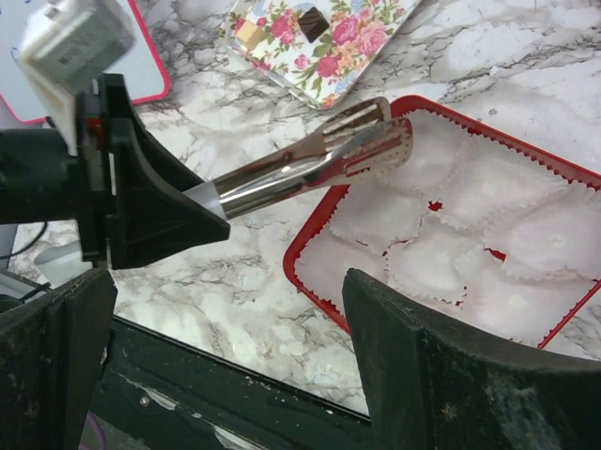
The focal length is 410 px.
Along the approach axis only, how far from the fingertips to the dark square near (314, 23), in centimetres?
Approximately 37.7 centimetres

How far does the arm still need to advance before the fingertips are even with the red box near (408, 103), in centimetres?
Approximately 20.9 centimetres

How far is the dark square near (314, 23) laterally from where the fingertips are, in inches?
3.4 inches to the right

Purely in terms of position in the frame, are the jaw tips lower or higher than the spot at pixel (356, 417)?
Higher

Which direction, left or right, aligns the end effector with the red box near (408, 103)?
Right

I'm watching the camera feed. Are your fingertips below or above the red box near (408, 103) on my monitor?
Below

